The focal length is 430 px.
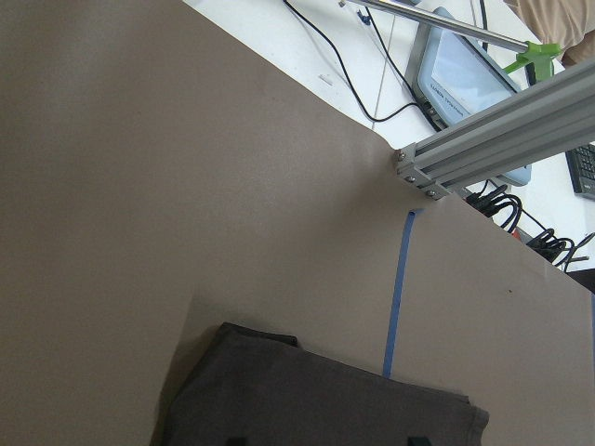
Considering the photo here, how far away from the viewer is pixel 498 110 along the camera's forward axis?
37.2 cm

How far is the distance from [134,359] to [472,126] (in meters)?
0.339

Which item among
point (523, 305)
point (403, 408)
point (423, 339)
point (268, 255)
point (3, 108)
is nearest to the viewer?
point (3, 108)

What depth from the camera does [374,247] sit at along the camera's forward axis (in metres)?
0.418

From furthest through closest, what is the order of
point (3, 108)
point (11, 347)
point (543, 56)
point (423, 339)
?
1. point (543, 56)
2. point (423, 339)
3. point (3, 108)
4. point (11, 347)

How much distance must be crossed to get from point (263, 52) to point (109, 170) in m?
0.315

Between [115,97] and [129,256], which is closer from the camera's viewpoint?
[129,256]

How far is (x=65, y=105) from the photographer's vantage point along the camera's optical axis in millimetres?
288

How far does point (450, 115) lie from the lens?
68.8 cm

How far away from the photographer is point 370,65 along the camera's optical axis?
653mm

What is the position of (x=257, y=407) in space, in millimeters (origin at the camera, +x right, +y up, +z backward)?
(-29, -132, -314)

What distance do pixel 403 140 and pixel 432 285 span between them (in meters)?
0.278

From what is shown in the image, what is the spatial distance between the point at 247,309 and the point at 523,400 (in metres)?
0.368

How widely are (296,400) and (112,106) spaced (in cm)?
25.6

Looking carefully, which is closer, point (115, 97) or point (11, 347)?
point (11, 347)

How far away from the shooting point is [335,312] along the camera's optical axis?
37.3 centimetres

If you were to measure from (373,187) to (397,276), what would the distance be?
92 mm

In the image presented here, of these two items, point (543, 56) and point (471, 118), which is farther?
point (543, 56)

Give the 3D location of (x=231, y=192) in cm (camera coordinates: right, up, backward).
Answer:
(-5.3, 2.6, -34.4)

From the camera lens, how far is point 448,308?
459mm

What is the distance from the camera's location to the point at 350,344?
0.375m

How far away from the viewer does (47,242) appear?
264 mm

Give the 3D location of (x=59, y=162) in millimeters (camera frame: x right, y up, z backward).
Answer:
(-153, 41, -278)
